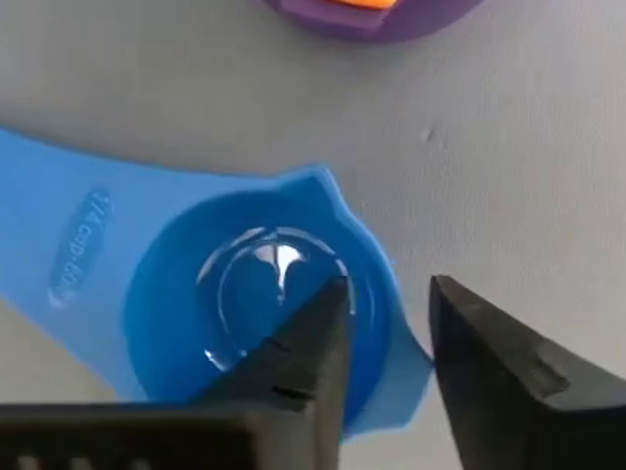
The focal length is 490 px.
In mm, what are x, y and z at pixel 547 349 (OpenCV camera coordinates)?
(35, 17, 71)

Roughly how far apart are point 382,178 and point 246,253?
39 millimetres

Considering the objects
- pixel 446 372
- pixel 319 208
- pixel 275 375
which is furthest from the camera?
pixel 319 208

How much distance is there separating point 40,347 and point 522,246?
0.427 ft

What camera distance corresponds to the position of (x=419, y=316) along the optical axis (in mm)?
127

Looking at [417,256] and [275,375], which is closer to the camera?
[275,375]

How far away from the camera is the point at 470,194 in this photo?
124 millimetres

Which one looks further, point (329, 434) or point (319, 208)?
point (319, 208)

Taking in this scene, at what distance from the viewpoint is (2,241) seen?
12.8cm

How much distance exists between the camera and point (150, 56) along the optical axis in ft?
0.412

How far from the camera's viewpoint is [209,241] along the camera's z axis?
0.121 meters

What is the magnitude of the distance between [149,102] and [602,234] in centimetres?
12.1

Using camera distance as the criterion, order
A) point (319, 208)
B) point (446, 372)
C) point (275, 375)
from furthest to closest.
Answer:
point (319, 208) → point (446, 372) → point (275, 375)

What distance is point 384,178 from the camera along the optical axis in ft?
0.410

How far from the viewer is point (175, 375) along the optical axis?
116mm

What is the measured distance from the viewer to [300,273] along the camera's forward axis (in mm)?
121

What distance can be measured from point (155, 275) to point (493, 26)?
0.334 feet

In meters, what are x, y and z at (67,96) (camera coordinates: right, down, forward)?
(-0.061, -0.034, 0.127)

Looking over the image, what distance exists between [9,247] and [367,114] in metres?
0.094

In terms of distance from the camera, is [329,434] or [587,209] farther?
[587,209]

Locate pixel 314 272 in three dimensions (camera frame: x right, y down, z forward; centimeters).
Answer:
(0.1, 0.9, 12.0)

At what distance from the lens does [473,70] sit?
0.397ft

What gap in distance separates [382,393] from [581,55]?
0.098 m
